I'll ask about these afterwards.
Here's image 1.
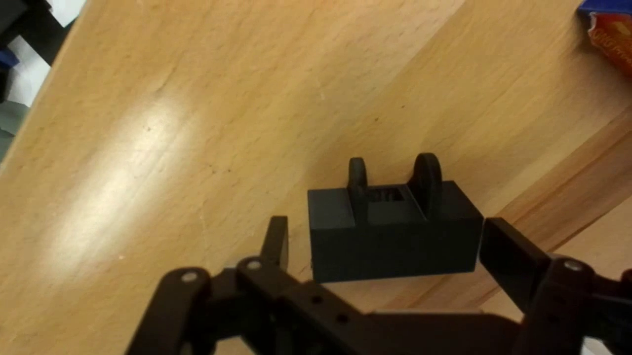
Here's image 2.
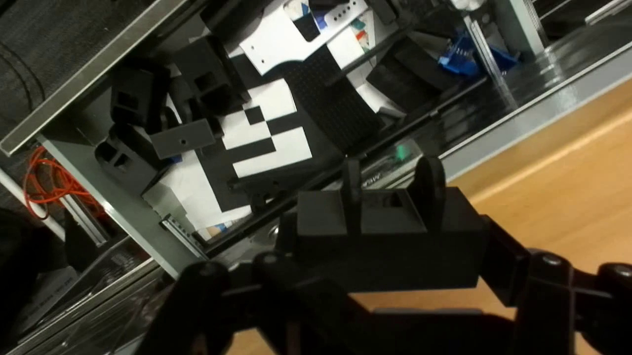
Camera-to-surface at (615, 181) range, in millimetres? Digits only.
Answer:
228
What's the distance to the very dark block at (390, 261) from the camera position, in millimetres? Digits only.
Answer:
145
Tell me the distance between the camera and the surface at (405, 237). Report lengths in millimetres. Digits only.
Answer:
141
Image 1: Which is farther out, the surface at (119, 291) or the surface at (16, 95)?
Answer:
surface at (16, 95)
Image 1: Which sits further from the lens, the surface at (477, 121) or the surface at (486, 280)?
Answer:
surface at (486, 280)
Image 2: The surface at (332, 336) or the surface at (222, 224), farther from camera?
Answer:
surface at (222, 224)
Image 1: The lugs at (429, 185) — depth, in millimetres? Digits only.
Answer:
157
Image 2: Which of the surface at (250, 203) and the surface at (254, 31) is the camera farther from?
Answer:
surface at (250, 203)
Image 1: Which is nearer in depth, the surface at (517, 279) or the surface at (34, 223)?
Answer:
surface at (517, 279)
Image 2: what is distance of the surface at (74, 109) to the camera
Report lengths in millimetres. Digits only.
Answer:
459
